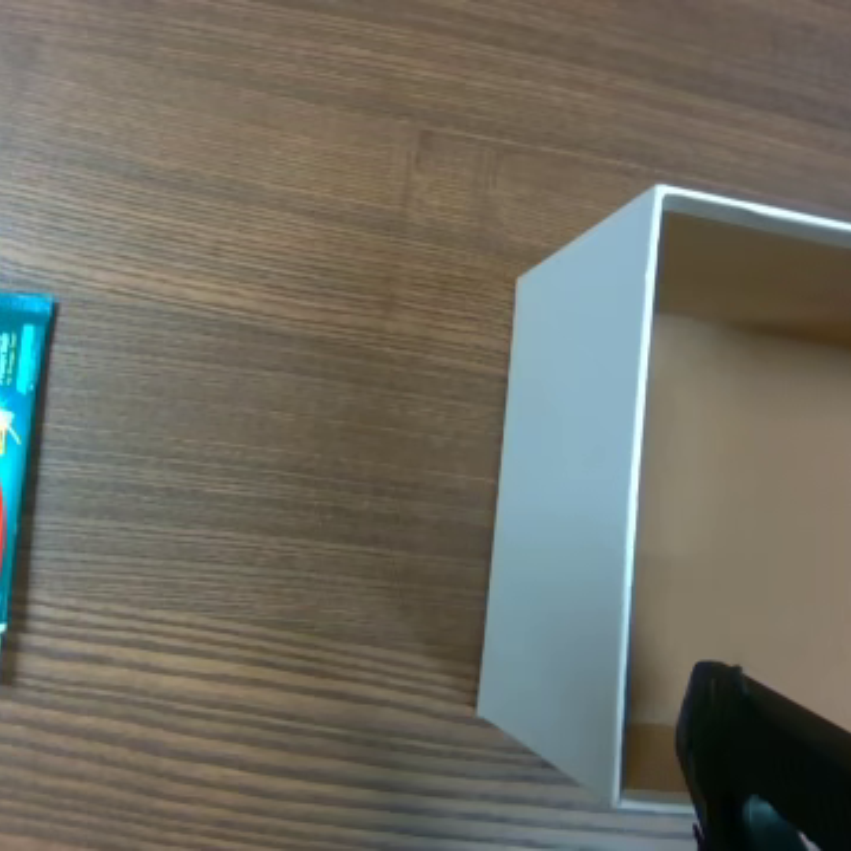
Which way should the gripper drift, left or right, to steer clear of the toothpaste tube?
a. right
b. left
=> a.
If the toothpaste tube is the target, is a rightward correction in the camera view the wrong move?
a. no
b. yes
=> b.
